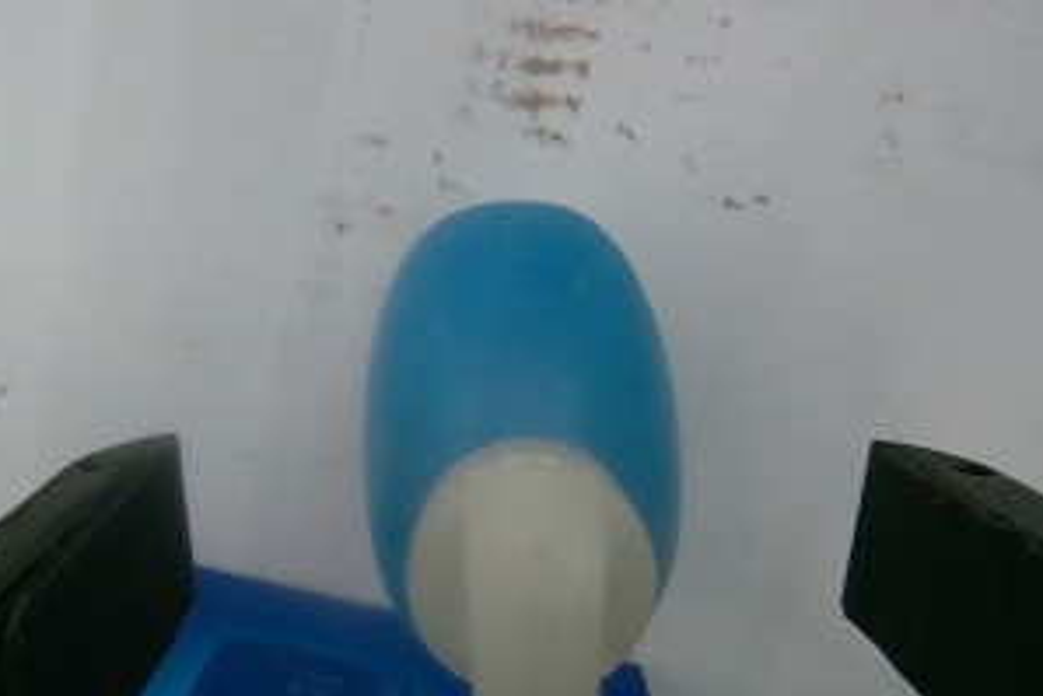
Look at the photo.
The estimated width of the white cap near [530, 547] is 1.2 in.
From the bottle near [519, 417] to the white cap near [530, 547] it is 0.8 in.
The white cap near [530, 547] sits 3.7 in from the camera.
